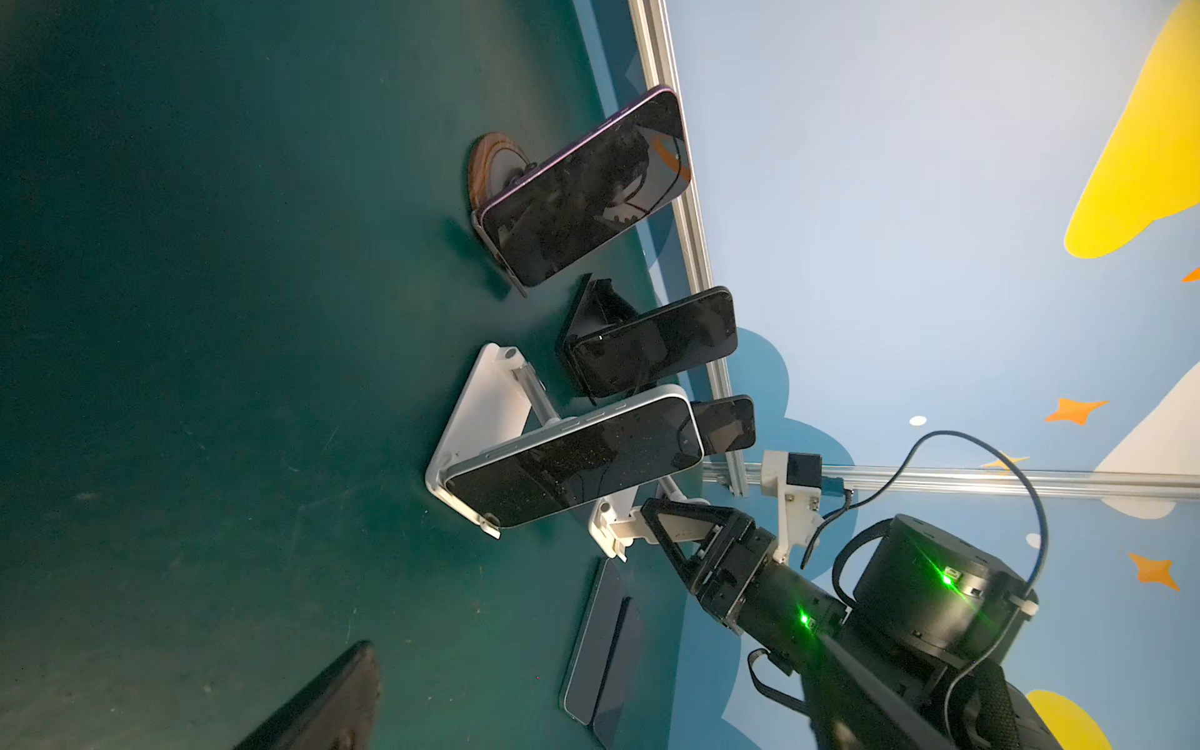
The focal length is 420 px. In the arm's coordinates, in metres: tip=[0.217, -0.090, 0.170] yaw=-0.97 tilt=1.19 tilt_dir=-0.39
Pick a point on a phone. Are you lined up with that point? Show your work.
Phone: at (614, 449)
Spot straight below the gripper: (227, 553)
Error right in the picture ≈ 0.132 m
Error up in the picture ≈ 0.034 m
Picture right, in the arm's axes = (cos(yaw), sin(yaw)) = (cos(-0.97), sin(-0.97)) = (0.565, -0.825)
Picture up, in the arm's axes = (-sin(yaw), cos(yaw)) = (0.825, 0.565)
Move = error right × picture right + error up × picture up = 0.132 × (0.565, -0.825) + 0.034 × (0.825, 0.565) = (0.103, -0.090) m
Goal = tip + move = (0.217, -0.090) + (0.103, -0.090) = (0.320, -0.180) m
Length of the move = √(0.103² + (-0.090)²) = 0.137 m
Lined up (within 0.02 m)? 0.137 ≥ 0.02, so no
